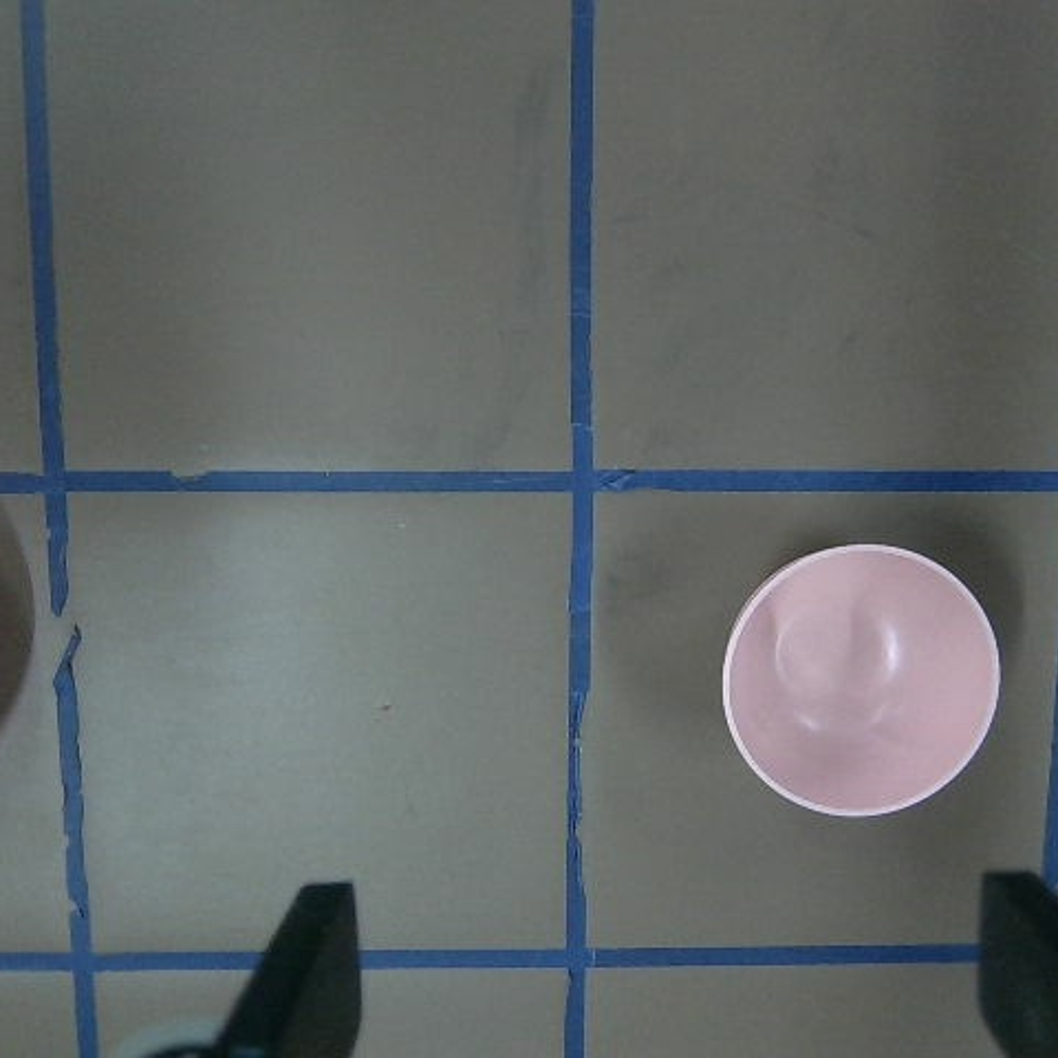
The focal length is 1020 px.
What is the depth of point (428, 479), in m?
0.478
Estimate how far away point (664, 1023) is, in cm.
52.1
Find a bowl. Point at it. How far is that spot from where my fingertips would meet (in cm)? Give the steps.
Where the fingertips would meet: at (662, 900), depth ≈ 16.0 cm
Bowl: at (862, 651), depth ≈ 49.1 cm
Ahead = object depth − fingertip depth = 49.1 − 16.0 = 33.1 cm
Right of the fingertips ≈ 12.1 cm
Down from the fingertips ≈ -0.1 cm
Total distance = √(ahead² + right² + down²) = √(33.1² + 12.1² + (-0.1)²) = 35.2 cm
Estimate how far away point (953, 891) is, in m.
0.516
